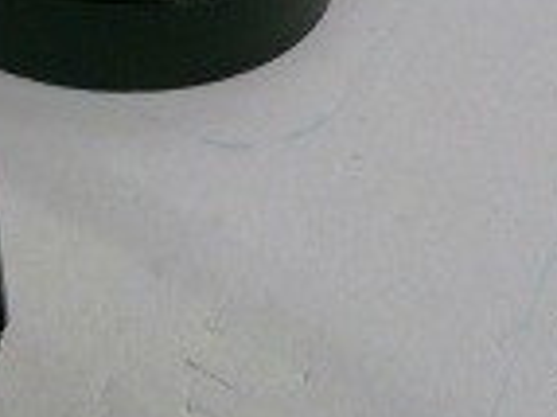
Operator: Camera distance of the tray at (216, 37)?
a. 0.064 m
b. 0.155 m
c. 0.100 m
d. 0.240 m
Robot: d
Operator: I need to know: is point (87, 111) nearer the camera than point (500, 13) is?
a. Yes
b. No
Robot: a
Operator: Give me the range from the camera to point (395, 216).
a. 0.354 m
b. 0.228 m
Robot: b
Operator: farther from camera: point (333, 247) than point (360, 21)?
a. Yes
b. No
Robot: b
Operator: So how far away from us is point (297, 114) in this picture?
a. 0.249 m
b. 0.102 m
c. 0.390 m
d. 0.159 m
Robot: a
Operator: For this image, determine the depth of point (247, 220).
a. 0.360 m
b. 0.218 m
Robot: b
